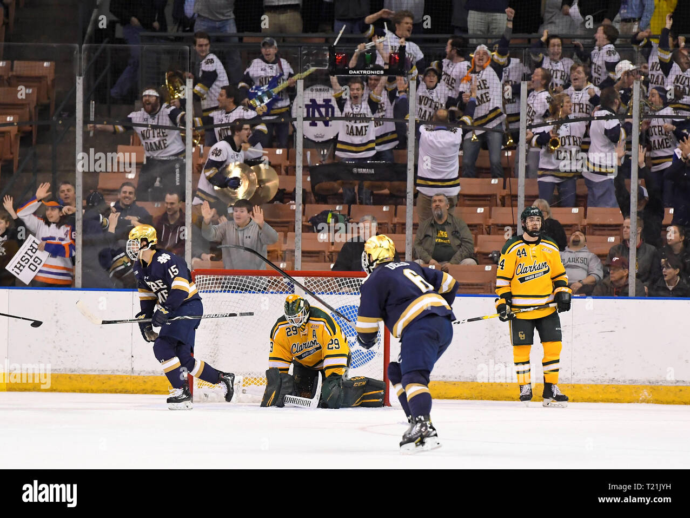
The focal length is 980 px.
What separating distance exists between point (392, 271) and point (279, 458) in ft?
4.05

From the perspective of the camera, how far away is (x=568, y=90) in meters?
9.06

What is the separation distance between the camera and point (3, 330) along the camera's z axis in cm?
866

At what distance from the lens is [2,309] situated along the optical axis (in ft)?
28.5

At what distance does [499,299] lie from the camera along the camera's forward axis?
7908mm

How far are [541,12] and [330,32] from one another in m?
2.33

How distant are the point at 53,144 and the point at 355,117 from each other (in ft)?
8.85

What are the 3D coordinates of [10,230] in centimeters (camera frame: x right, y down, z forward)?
(-299, -25, 872)

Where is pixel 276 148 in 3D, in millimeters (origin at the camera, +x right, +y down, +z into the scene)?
(-622, -995, 8798)

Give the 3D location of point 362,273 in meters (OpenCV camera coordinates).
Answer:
(0.15, 0.12, 8.41)

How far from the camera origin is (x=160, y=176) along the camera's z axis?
8698 mm

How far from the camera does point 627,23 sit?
10464mm

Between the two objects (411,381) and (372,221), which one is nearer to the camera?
(411,381)

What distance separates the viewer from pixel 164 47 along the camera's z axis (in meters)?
8.93

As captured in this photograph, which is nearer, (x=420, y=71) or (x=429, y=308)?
(x=429, y=308)

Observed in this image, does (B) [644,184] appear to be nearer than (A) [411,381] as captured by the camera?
No

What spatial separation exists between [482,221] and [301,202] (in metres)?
1.64

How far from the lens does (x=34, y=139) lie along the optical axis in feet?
28.1

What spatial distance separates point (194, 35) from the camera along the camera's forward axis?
9612mm

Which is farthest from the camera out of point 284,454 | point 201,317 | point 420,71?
point 420,71

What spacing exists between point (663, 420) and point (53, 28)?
8.34 meters

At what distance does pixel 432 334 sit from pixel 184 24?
684 centimetres

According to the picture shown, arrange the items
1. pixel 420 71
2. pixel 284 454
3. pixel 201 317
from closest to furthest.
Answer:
pixel 284 454 < pixel 201 317 < pixel 420 71
